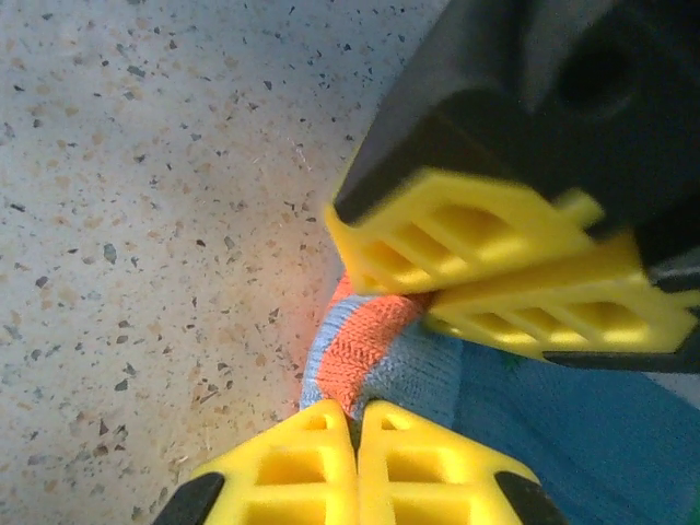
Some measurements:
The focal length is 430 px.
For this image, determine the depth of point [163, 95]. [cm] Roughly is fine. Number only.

11

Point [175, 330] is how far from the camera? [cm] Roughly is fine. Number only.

10

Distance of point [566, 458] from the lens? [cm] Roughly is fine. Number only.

14

